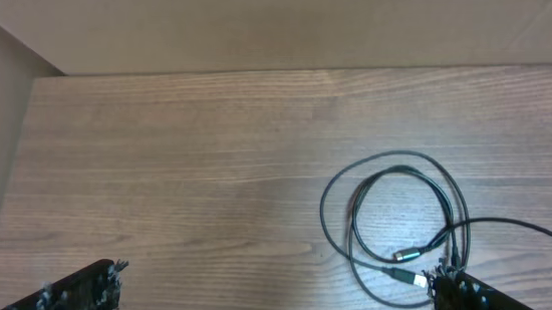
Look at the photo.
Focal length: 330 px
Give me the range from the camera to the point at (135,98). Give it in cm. Approx. 52.7 cm
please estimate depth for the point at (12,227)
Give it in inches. Approx. 19.3 in
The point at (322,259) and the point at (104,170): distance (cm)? Approx. 34.9 cm
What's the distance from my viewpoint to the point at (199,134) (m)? Approx. 0.493 m
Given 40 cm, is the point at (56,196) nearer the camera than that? No
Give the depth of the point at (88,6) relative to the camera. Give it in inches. Approx. 15.7 in
